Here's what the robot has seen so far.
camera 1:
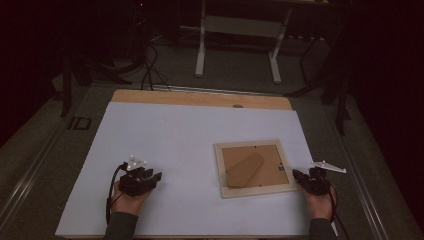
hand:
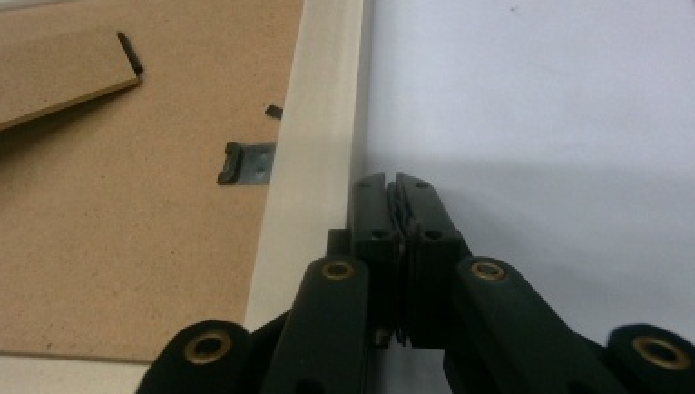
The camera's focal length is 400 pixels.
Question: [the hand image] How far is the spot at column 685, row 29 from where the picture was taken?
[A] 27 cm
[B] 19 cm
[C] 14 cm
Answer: [C] 14 cm

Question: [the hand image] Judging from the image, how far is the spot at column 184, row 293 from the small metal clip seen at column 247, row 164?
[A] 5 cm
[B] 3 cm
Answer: [A] 5 cm

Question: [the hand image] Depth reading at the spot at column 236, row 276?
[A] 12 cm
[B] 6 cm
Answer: [A] 12 cm

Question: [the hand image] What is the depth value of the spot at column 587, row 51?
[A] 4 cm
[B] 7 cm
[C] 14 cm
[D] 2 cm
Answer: [C] 14 cm

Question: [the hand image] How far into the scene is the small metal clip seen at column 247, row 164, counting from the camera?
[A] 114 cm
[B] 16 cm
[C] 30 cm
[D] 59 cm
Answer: [B] 16 cm

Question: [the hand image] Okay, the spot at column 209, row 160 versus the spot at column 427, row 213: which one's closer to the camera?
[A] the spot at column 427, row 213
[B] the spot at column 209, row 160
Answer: [A] the spot at column 427, row 213

